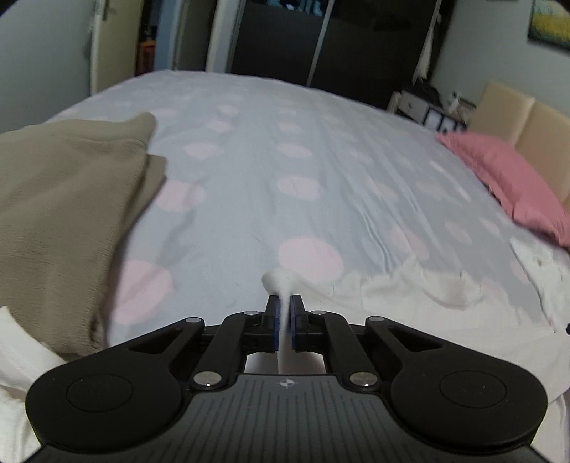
- depth to the spotted bed at 267,160 (metres): 0.447
- distance camera to the wide bed at 321,149 (metres): 0.550
- the folded tan garment at 67,199 z distance from camera (metres): 0.166
